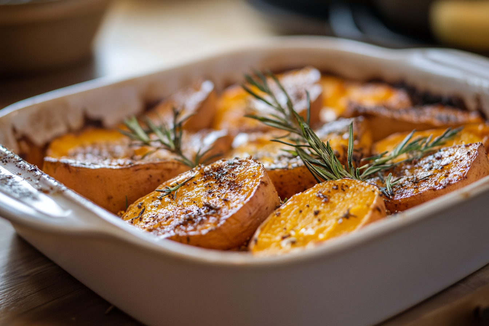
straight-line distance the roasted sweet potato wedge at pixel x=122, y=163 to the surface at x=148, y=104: 4.2 inches
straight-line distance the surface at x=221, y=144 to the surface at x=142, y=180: 2.2 inches
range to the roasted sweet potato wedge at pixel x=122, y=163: 12.4 inches
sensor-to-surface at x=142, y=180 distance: 12.3 inches
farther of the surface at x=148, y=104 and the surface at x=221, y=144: The surface at x=148, y=104
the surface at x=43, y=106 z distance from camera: 14.5 inches
